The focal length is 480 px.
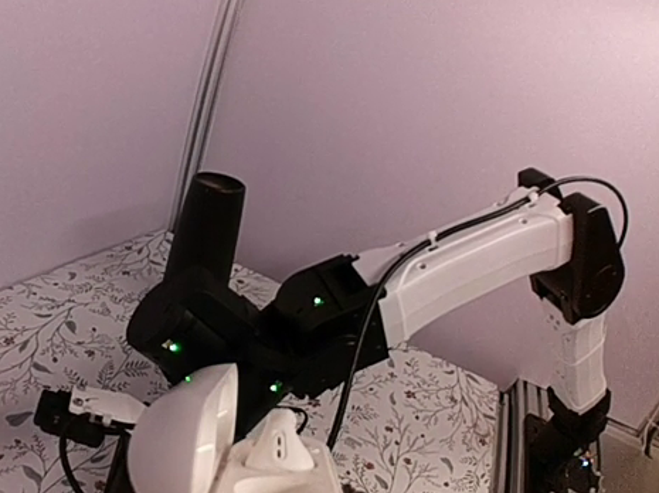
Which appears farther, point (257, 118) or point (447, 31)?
point (257, 118)

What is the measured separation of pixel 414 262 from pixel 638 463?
0.684m

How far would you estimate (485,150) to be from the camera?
0.741 metres

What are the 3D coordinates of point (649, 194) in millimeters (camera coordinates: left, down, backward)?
(-515, -87, -660)

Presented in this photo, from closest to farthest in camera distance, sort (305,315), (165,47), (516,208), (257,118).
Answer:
(305,315) → (516,208) → (165,47) → (257,118)

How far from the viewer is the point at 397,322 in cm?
33.9

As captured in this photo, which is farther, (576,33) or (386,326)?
(576,33)

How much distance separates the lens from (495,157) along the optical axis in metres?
0.738

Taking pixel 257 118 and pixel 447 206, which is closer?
pixel 447 206

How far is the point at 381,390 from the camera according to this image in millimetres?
671

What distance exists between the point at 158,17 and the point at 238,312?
58.3 centimetres

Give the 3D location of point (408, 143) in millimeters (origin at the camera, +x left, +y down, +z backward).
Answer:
(-133, -169, -783)

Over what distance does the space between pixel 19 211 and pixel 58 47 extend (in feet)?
0.758

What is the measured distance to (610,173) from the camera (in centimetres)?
67.7

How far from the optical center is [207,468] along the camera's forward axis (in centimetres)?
7.3

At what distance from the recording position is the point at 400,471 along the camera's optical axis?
0.526 m

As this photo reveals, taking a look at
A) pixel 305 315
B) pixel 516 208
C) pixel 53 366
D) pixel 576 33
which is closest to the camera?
pixel 305 315

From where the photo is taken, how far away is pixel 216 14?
81.2 centimetres

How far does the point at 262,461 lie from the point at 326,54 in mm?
801

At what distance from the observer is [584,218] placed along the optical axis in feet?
1.149

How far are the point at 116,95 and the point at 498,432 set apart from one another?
0.768m

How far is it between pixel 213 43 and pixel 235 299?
0.679 m

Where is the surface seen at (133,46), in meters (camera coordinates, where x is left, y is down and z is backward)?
(0.291, -0.311, -0.654)
